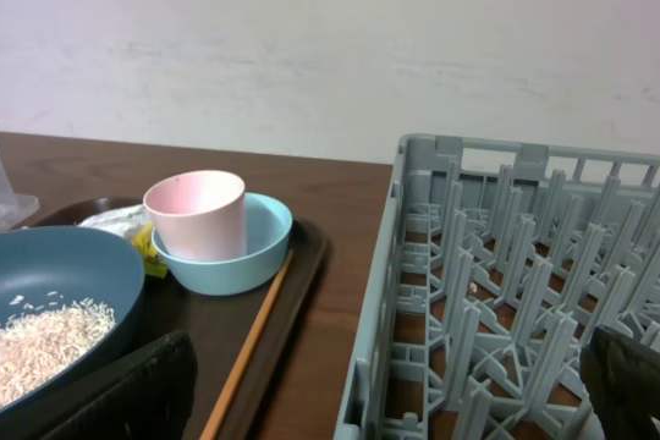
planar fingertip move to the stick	4.0 inches to the left and 5.5 inches down
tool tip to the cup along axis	9.9 inches
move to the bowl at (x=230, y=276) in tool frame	5.0 inches to the left, 4.3 inches down and 8.1 inches forward
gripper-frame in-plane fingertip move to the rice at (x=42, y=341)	9.7 inches to the left and 5.0 inches down
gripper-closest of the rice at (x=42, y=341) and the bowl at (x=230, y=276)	the bowl
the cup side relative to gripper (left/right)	left
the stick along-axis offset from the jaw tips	5.3 inches
